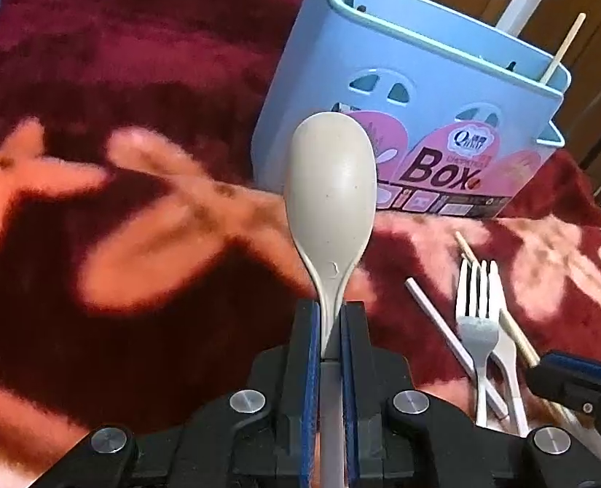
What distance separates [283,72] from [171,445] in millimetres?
200

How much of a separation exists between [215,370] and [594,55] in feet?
3.664

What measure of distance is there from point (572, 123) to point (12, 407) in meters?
1.122

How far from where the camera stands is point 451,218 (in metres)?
0.283

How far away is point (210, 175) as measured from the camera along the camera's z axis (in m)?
0.255

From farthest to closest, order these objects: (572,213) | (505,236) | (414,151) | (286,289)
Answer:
(572,213) > (505,236) > (414,151) > (286,289)

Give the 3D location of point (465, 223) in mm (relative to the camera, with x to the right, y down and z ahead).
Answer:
(109, -13, 285)

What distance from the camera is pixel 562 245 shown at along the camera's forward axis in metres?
0.311

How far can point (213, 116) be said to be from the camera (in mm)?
272

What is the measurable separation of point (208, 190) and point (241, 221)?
2.4cm

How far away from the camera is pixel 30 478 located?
116 mm

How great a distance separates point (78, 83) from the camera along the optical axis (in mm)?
240

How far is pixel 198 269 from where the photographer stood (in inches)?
7.58

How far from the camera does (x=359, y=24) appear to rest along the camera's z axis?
0.170m

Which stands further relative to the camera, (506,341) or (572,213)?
(572,213)

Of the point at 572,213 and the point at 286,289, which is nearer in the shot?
the point at 286,289

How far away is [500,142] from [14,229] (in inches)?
10.02

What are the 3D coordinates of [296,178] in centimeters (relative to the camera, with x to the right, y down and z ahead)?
(-0.1, -1.9, 12.9)

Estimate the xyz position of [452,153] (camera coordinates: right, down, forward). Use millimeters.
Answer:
(84, -50, 236)

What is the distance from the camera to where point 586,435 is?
0.198 metres

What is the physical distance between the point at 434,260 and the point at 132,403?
0.585 ft

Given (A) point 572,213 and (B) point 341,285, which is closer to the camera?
(B) point 341,285

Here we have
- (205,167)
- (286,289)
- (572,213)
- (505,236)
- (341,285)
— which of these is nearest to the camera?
(341,285)
